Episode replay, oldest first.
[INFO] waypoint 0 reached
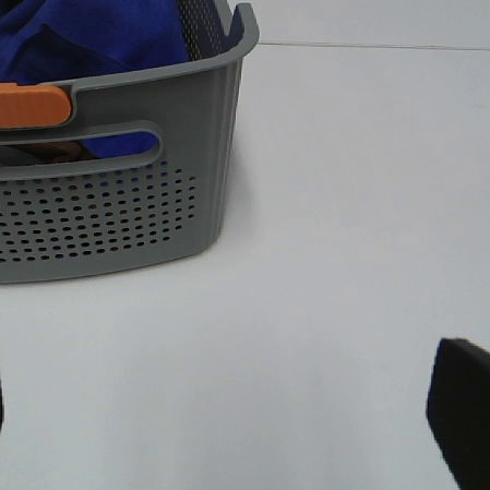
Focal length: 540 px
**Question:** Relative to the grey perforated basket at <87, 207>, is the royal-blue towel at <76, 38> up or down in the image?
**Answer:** Up

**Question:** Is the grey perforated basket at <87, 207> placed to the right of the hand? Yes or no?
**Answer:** No

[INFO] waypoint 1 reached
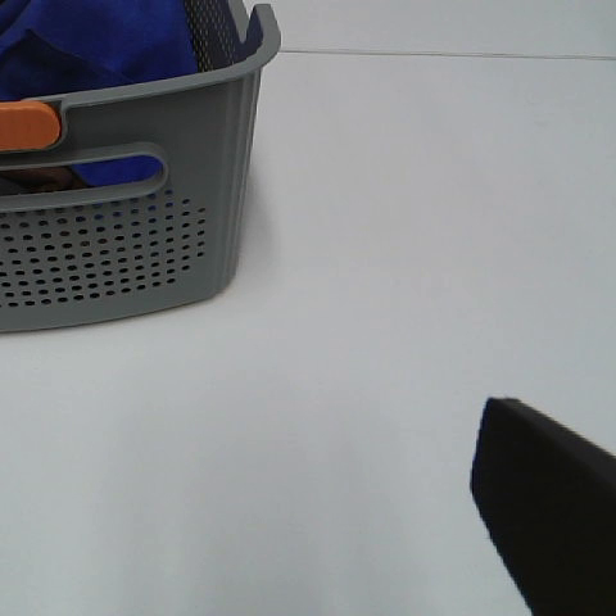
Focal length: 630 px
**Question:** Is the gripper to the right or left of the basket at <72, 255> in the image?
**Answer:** Right

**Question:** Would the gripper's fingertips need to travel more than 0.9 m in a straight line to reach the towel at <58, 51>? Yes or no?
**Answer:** No

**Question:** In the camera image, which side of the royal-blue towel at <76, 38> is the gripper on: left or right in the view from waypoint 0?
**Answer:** Right

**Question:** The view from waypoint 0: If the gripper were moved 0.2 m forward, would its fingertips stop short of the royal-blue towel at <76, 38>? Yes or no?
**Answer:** Yes

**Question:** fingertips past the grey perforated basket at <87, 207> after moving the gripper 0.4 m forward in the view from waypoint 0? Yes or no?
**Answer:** Yes

